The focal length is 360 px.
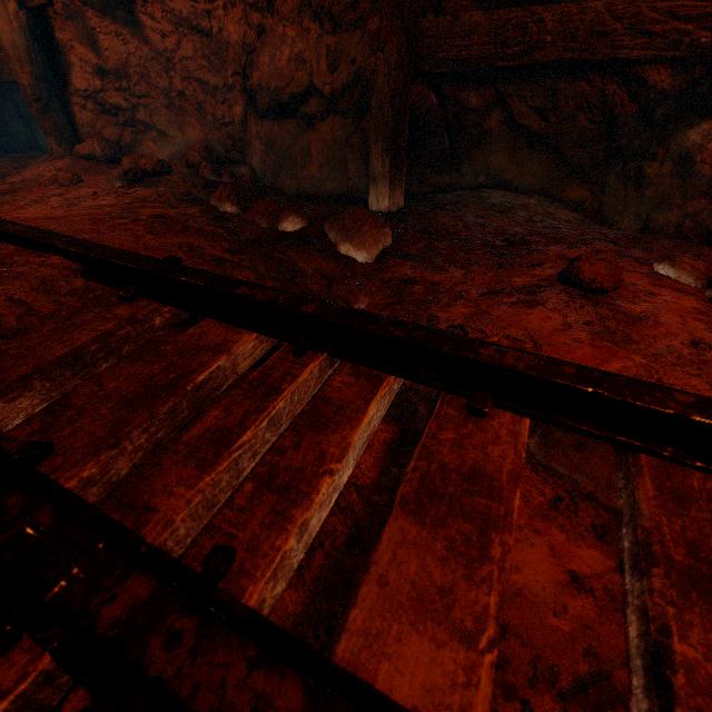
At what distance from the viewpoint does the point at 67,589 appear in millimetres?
450

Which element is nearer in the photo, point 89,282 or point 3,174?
point 89,282

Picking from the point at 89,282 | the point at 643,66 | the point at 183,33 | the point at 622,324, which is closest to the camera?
the point at 622,324

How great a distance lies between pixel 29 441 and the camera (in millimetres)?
713

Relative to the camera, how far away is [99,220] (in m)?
1.78

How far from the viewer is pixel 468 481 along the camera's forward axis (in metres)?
0.67

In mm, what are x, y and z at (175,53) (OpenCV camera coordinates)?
(-1733, -2895, 3412)

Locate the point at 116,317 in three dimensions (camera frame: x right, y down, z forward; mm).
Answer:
(-759, -121, 1127)

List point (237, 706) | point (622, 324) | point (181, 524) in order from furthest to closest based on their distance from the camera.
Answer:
1. point (622, 324)
2. point (181, 524)
3. point (237, 706)

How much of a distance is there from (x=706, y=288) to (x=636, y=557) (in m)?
1.35

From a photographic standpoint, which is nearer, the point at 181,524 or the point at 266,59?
the point at 181,524

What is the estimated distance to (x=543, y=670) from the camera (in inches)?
22.0

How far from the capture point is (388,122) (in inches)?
86.9

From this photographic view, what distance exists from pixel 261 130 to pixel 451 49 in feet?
6.04

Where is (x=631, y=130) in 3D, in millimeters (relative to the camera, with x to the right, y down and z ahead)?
(1718, -1405, 2221)

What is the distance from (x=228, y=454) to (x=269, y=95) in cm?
344

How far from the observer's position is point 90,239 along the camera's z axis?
61.8 inches

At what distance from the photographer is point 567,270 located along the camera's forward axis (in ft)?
4.42

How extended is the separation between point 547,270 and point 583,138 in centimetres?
151

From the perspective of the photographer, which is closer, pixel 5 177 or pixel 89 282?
pixel 89 282

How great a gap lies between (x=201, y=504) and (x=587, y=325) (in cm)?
122

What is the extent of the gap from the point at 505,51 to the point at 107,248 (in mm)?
2245

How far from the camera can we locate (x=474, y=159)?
2.78 metres
